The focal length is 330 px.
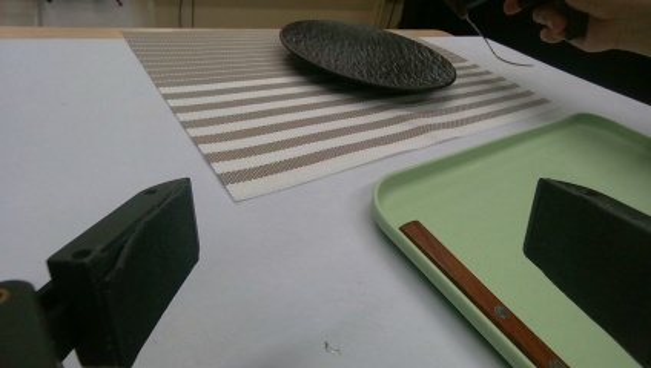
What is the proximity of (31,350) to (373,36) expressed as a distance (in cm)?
48.5

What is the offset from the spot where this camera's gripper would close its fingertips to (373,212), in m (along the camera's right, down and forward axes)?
(0.018, 0.014, 0.080)

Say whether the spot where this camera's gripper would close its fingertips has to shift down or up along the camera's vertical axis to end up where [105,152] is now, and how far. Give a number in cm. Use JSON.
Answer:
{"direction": "up", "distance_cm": 2.1}

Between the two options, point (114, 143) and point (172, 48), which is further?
point (172, 48)

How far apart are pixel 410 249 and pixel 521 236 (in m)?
0.092

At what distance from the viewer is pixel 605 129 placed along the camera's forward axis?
38.3cm

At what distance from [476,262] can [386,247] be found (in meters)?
0.053

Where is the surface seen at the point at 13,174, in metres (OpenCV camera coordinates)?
(-0.167, -0.005, 0.177)

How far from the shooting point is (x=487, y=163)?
275 mm

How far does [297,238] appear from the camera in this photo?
0.179 metres

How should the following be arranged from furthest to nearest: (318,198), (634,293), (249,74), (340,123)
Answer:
(249,74) → (340,123) → (318,198) → (634,293)

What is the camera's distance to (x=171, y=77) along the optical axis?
0.293m

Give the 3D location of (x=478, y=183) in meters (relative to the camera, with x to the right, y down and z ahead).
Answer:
(0.115, -0.001, 0.250)

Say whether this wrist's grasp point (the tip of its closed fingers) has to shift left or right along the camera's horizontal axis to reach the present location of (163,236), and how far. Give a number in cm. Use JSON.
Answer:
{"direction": "left", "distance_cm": 4.6}

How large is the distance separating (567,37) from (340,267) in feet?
1.292

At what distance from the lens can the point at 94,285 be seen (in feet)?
0.180

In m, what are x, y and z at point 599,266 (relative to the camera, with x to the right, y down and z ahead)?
(0.062, 0.019, 0.075)

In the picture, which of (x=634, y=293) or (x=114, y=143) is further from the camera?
(x=114, y=143)

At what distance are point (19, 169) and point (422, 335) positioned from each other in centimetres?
22.6

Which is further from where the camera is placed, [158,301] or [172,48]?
[172,48]

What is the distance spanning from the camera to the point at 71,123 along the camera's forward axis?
0.717 feet

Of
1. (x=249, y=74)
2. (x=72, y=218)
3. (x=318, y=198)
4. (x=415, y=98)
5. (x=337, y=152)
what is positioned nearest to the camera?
(x=72, y=218)

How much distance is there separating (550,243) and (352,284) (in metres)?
0.095

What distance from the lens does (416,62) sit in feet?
1.377

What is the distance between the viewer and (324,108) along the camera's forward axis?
30.4cm

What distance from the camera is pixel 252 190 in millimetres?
201

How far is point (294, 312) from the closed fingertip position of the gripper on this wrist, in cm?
6.9
